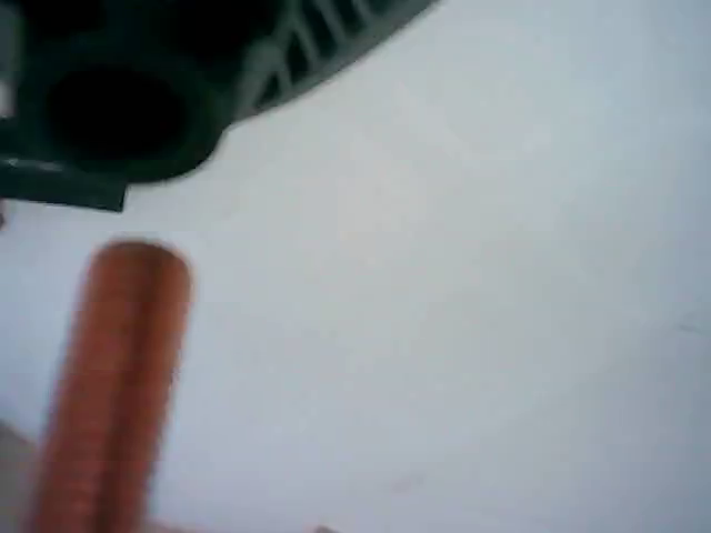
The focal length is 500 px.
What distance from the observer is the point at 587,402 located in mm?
232

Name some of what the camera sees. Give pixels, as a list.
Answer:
- dark sleeve (112,111)
- copper threaded shaft (112,379)

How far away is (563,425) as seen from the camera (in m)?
0.226
